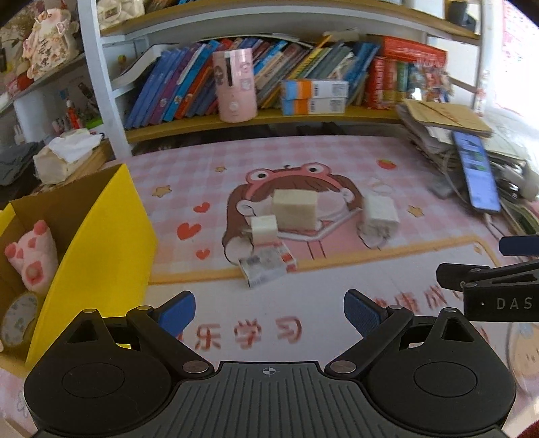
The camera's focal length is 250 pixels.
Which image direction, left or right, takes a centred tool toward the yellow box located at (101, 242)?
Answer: left
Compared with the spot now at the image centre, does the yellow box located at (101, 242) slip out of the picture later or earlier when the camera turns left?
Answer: later
